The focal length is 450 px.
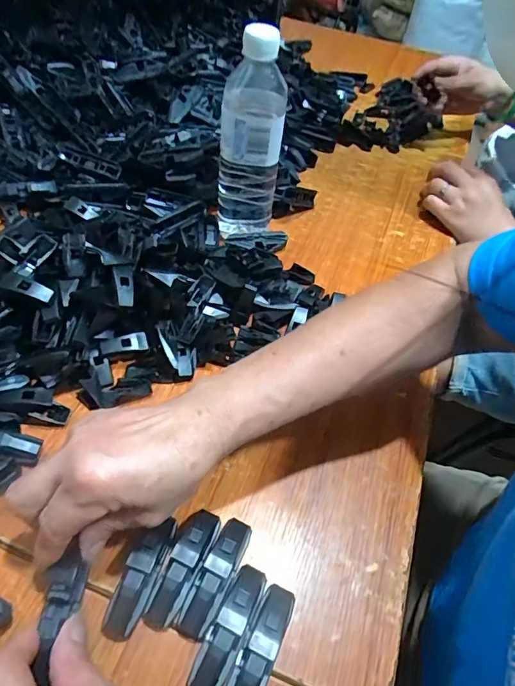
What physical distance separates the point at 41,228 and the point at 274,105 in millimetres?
261

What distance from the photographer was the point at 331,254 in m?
0.55

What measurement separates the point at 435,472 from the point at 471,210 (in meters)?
0.33

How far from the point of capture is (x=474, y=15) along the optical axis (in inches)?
82.41

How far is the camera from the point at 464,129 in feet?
2.69

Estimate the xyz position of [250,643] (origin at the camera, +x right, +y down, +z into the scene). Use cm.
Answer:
(-0.4, 18.0, 27.1)

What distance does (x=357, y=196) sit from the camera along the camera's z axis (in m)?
0.64

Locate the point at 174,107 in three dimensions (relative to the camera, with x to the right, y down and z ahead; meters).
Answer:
(-0.105, -0.298, 0.572)

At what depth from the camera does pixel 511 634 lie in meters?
0.24

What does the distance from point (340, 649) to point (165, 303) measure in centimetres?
29.9

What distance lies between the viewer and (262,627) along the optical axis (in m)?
0.28

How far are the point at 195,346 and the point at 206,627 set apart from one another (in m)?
0.22

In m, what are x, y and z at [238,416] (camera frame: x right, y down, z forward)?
(-0.012, 0.046, 0.287)

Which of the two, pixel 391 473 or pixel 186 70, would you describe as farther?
pixel 186 70

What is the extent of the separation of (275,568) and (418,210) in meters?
0.51

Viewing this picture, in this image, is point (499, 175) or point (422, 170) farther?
point (499, 175)

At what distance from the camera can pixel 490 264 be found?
29.5 centimetres

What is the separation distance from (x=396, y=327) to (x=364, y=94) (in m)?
0.70

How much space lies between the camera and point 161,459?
0.27 m

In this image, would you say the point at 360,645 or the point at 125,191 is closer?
the point at 360,645

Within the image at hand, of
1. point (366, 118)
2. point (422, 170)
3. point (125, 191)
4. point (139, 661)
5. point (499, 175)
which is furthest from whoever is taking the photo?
point (499, 175)

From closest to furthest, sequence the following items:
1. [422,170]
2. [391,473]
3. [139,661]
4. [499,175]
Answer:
[139,661], [391,473], [422,170], [499,175]

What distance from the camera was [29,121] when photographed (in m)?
0.57
